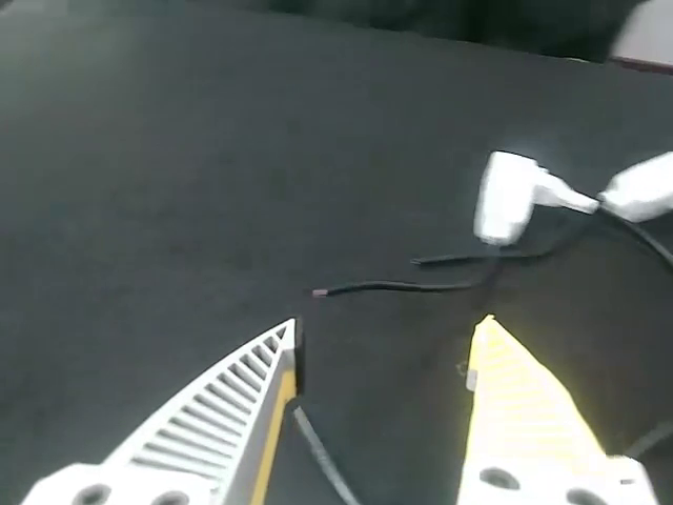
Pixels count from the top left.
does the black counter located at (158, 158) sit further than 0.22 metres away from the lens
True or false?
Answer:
True
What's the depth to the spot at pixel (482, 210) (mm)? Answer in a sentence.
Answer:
In camera coordinates, the spot at pixel (482, 210) has a depth of 282 millimetres.
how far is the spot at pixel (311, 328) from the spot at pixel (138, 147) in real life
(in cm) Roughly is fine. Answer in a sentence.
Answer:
The distance of the spot at pixel (138, 147) from the spot at pixel (311, 328) is about 18 centimetres.
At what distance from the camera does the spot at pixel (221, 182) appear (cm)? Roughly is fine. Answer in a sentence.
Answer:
From the viewpoint of this photo, the spot at pixel (221, 182) is 31 centimetres away.
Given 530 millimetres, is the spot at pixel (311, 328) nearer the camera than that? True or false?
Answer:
True
